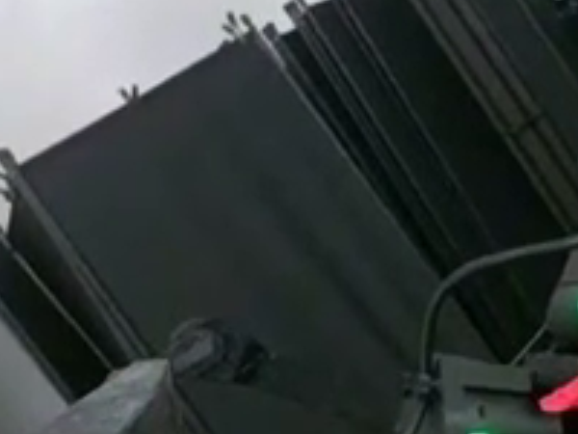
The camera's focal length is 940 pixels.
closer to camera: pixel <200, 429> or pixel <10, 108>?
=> pixel <200, 429>
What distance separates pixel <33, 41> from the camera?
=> ~3.02 metres
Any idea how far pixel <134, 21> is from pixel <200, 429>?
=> ~1.32 metres
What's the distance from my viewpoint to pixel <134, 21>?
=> ~3.02 metres
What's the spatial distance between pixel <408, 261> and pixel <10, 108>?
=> ~1.36 metres
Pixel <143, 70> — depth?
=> ~2.97 metres
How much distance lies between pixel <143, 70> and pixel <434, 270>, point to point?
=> ~1.10 metres
